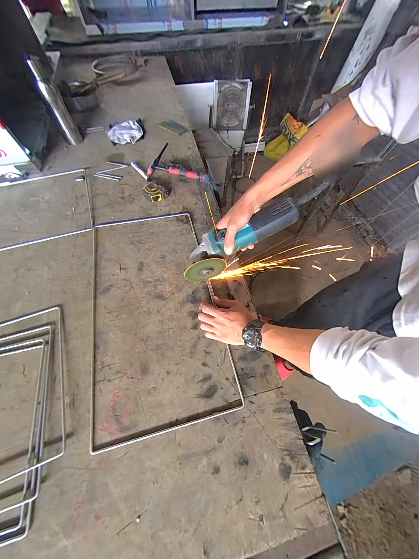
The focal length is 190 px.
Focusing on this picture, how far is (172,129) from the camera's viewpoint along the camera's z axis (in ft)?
2.822

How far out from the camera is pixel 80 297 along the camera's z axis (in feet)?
1.577

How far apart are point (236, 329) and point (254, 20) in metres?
2.643

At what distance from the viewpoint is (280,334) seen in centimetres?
34.6

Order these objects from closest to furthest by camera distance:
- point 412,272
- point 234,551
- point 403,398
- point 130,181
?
point 403,398 → point 234,551 → point 412,272 → point 130,181

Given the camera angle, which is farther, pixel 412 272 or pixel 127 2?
pixel 127 2

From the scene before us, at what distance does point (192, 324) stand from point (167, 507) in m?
0.312

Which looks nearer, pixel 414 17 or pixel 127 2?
pixel 414 17

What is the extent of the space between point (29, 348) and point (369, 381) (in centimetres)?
61.9

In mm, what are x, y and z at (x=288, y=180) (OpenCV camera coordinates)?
(159, -199, 379)

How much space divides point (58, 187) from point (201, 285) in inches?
25.01

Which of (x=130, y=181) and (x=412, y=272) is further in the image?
(x=130, y=181)

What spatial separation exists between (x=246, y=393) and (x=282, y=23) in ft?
9.417

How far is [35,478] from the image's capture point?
1.077 feet

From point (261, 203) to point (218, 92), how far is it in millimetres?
1711

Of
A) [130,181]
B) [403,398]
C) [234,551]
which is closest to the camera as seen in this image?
[403,398]

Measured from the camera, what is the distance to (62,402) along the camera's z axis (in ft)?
1.252

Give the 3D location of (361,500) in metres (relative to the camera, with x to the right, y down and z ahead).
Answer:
(0.737, 1.072, 0.915)

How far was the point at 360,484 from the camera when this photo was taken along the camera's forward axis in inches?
36.68

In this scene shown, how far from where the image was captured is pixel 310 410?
1016 millimetres

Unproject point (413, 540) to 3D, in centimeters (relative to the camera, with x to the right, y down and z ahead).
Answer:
(92.1, 117.9, 85.1)

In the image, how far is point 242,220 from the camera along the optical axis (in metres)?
0.410

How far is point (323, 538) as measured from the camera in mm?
318
